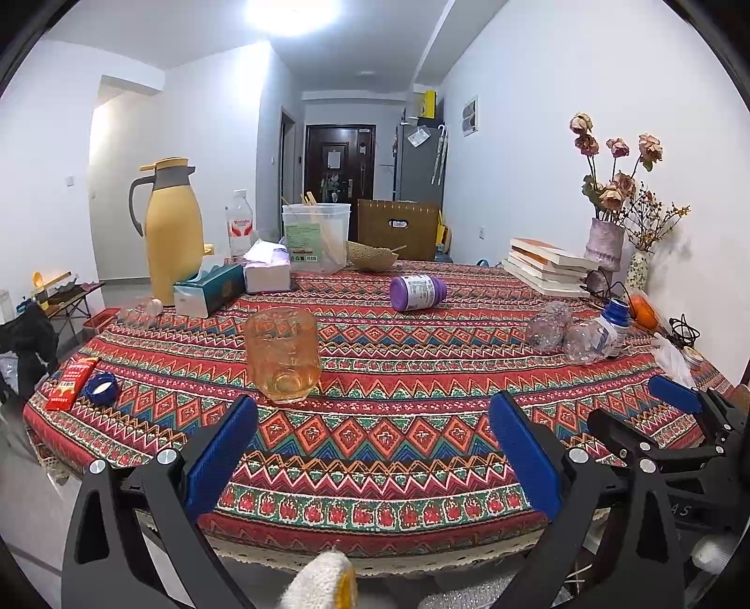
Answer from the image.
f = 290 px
### Looking from the camera, where would a wedge on the frosted cup stop it from drifting sideways into the purple jar, left or right?
Right

### If the camera's view of one object were obstructed by the other after lining them up, which would be getting obstructed, the purple jar or the frosted cup?
The purple jar

### Which direction, right or left from the camera's perspective, does the yellow thermos jug travel if someone pushes it directly toward the purple jar?
Right

